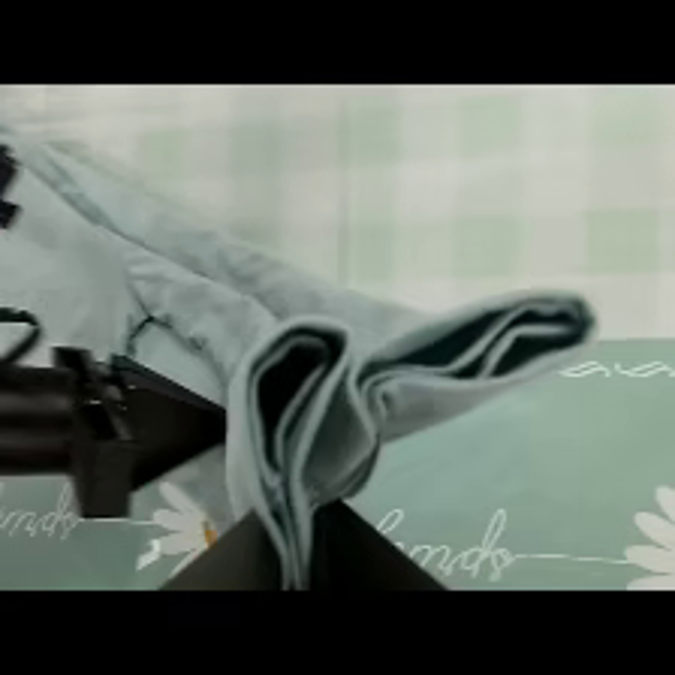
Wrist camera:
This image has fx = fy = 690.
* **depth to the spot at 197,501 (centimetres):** 48
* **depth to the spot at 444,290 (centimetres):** 44
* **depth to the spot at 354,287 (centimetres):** 46
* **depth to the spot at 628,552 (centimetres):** 40
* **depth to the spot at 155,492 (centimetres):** 49
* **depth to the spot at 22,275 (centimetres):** 53
